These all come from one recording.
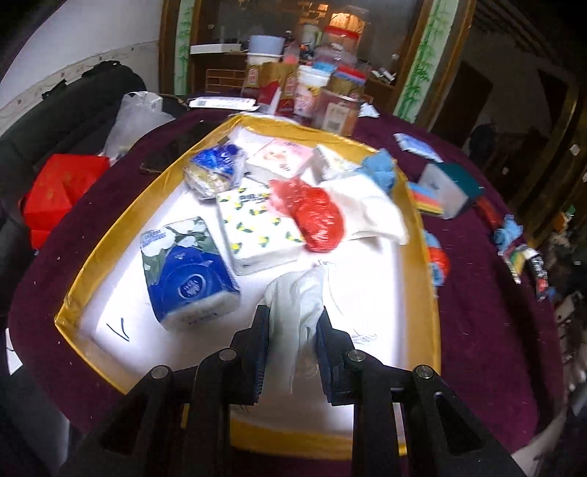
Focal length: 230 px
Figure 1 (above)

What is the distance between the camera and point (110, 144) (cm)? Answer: 58.0 centimeters
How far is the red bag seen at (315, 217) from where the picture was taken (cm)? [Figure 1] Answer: 17.5 centimeters
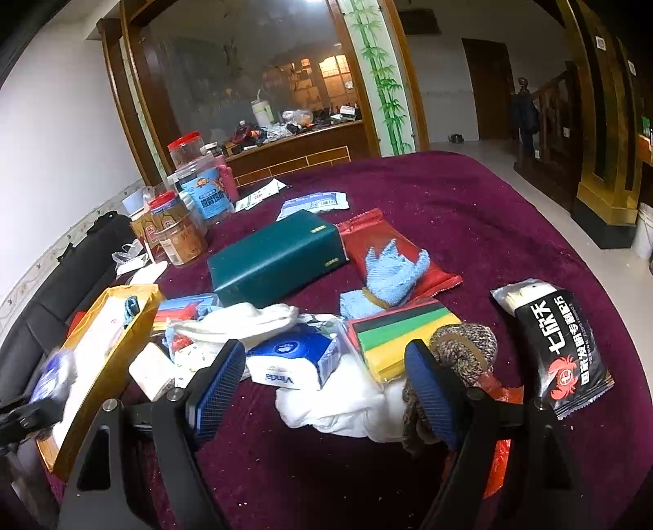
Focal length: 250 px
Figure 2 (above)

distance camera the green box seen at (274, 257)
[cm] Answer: 24.4 centimeters
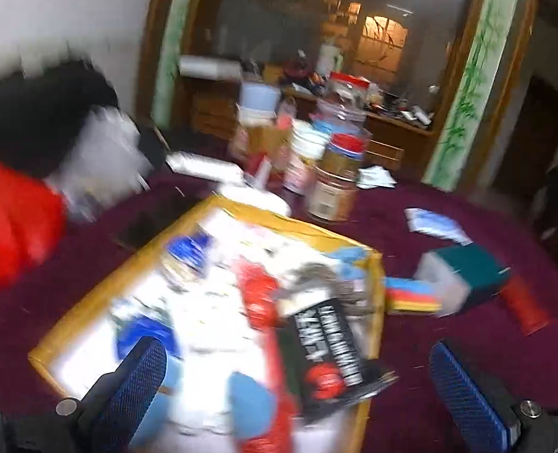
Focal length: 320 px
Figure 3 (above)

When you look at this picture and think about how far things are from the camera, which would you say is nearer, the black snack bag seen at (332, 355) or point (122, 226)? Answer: the black snack bag seen at (332, 355)
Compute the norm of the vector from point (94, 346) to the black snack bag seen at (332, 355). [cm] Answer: 19.7 centimeters
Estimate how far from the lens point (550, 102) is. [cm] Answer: 314.8 centimeters
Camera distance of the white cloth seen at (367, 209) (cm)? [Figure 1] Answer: 17.9 centimeters
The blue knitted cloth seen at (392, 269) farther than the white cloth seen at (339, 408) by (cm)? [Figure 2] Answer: 4.9 centimeters
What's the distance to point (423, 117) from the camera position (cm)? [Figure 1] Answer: 102.5 centimeters
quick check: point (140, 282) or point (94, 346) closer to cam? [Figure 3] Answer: point (94, 346)
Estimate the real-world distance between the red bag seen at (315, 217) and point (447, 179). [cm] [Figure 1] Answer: 24.8 centimeters
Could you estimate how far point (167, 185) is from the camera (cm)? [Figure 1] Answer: 17.0 centimeters
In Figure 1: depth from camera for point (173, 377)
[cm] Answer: 6.3 centimeters
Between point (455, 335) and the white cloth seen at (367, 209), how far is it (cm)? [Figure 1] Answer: 14.9 centimeters
